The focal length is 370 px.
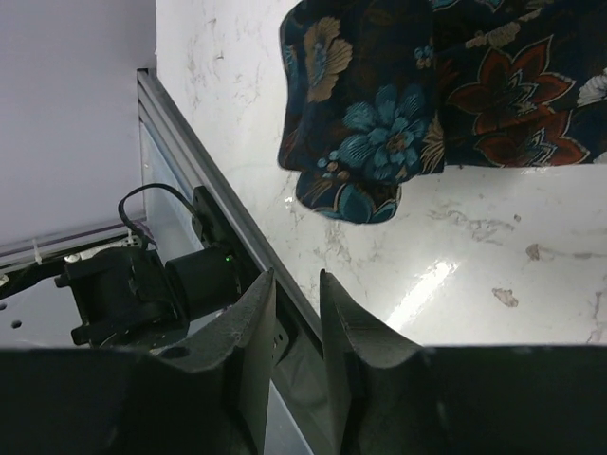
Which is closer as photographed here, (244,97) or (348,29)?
(348,29)

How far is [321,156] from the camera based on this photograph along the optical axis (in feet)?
0.363

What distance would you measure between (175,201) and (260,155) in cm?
25.5

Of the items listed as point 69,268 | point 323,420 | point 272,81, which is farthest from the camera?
point 323,420

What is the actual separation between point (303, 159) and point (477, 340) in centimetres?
12.6

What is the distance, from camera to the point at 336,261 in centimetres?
25.0

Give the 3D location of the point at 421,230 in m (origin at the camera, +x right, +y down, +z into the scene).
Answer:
(0.060, 0.001, 0.185)

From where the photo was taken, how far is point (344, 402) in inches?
3.10

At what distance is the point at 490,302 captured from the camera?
0.538 ft

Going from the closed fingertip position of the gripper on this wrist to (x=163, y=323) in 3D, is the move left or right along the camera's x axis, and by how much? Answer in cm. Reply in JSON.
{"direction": "left", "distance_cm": 11.4}

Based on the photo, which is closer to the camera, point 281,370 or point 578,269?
point 578,269

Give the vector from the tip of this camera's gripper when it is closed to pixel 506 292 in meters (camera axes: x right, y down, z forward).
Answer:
(0.089, 0.006, 0.007)

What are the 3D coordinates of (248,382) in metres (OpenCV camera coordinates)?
(-0.012, 0.034, 0.082)

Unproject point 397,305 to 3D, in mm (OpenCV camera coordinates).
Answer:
(55, 44, 213)

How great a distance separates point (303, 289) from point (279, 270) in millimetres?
39

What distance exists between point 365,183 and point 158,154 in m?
0.461

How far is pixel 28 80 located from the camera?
1.425 feet

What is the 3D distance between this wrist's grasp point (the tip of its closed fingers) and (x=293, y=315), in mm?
177

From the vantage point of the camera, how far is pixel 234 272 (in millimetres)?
354

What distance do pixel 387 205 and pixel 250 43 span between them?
0.648ft

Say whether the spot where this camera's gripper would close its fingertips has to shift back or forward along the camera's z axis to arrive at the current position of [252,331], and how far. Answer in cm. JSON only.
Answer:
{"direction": "back", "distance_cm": 6.0}

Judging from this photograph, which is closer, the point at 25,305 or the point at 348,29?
the point at 348,29

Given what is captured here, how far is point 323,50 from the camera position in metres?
0.107

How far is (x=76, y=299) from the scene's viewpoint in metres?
0.282

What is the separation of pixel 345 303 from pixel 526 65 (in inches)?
3.78

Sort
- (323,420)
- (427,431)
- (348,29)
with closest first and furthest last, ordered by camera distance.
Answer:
1. (427,431)
2. (348,29)
3. (323,420)

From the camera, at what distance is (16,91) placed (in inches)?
17.18
